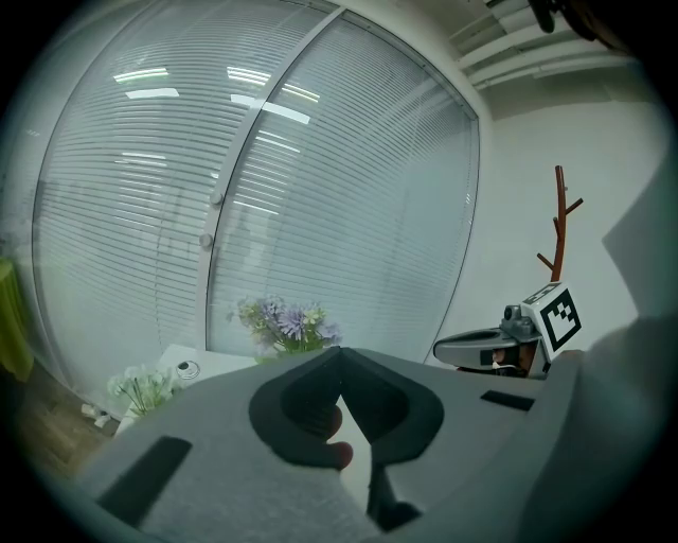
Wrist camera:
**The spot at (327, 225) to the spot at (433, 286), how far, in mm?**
590 mm

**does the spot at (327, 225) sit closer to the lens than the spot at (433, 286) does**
yes

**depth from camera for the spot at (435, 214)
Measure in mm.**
627 mm

